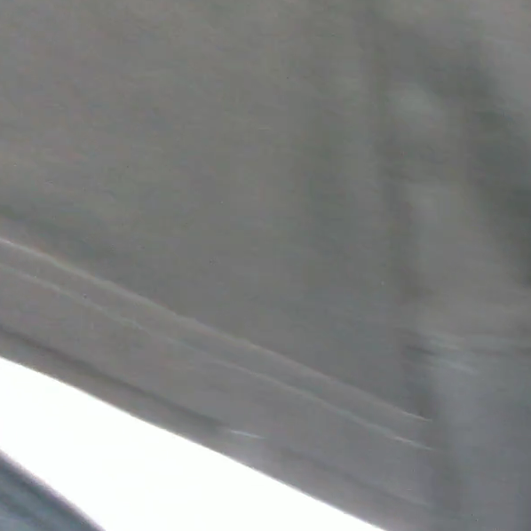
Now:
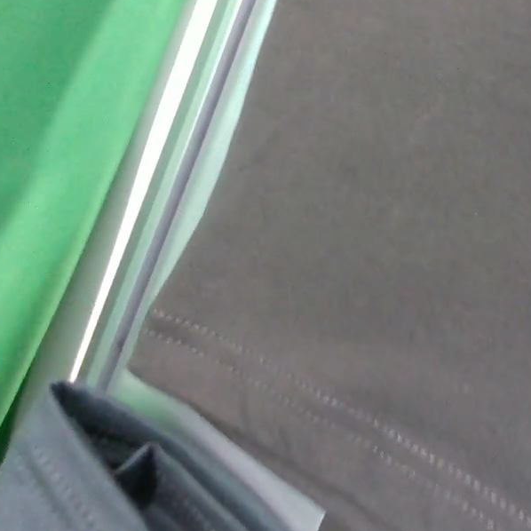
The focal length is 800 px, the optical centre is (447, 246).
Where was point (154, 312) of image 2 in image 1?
out of view
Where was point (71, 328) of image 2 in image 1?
out of view
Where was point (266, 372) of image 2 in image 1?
out of view
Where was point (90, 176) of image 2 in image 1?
out of view
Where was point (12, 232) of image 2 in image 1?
out of view
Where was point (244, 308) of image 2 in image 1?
out of view
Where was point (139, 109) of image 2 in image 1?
out of view
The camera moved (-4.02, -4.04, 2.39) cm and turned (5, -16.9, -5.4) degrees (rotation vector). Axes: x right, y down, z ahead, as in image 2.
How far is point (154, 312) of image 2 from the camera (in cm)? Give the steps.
Same point in image 1: out of view, so can't triangulate
Depth ≈ 22.9 cm
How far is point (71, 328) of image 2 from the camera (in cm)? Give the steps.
Same point in image 1: out of view, so can't triangulate
Depth ≈ 24.6 cm
